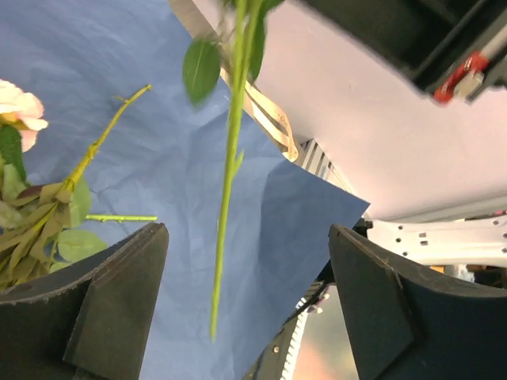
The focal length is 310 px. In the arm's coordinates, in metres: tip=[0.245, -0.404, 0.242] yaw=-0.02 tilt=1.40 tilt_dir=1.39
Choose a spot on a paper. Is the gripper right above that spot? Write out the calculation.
Paper: at (80, 55)
Where the gripper would land: (85, 285)
Gap right in the picture ~ -0.066 m
Gap up in the picture ~ 0.250 m
Picture right, in the arm's axes = (cos(yaw), sin(yaw)) = (cos(-0.02), sin(-0.02)) = (1.000, -0.020)
Picture up, in the arm's axes = (-sin(yaw), cos(yaw)) = (0.020, 1.000)
Move = gap right * picture right + gap up * picture up = -0.066 * (1.000, -0.020) + 0.250 * (0.020, 1.000) = (-0.061, 0.251) m
Target = tip + move = (0.245, -0.404) + (-0.061, 0.251) = (0.184, -0.153) m
Distance to move = sqrt((-0.061)**2 + 0.251**2) = 0.258 m
Lined up (within 0.02 m)? 0.258 >= 0.02, so no
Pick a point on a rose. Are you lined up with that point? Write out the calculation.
Rose: at (20, 106)
Where the gripper would land: (85, 285)
Gap right in the picture ~ -0.098 m
Gap up in the picture ~ 0.127 m
Picture right, in the arm's axes = (cos(yaw), sin(yaw)) = (cos(-0.02), sin(-0.02)) = (1.000, -0.020)
Picture up, in the arm's axes = (-sin(yaw), cos(yaw)) = (0.020, 1.000)
Move = gap right * picture right + gap up * picture up = -0.098 * (1.000, -0.020) + 0.127 * (0.020, 1.000) = (-0.095, 0.129) m
Target = tip + move = (0.245, -0.404) + (-0.095, 0.129) = (0.150, -0.275) m
Distance to move = sqrt((-0.095)**2 + 0.129**2) = 0.160 m
Lined up (within 0.02 m)? 0.160 >= 0.02, so no
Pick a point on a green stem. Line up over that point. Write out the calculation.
Green stem: at (243, 39)
Where the gripper would land: (85, 285)
Gap right in the picture ~ -0.034 m, after correcting for the viewing angle (in raw pixels, the point is right of the landing spot)
Gap up in the picture ~ 0.075 m
Picture right, in the arm's axes = (cos(yaw), sin(yaw)) = (cos(-0.02), sin(-0.02)) = (1.000, -0.020)
Picture up, in the arm's axes = (-sin(yaw), cos(yaw)) = (0.020, 1.000)
Move = gap right * picture right + gap up * picture up = -0.034 * (1.000, -0.020) + 0.075 * (0.020, 1.000) = (-0.033, 0.076) m
Target = tip + move = (0.245, -0.404) + (-0.033, 0.076) = (0.212, -0.328) m
Distance to move = sqrt((-0.033)**2 + 0.076**2) = 0.083 m
Already lined up (within 0.02 m)? 0.083 >= 0.02, so no
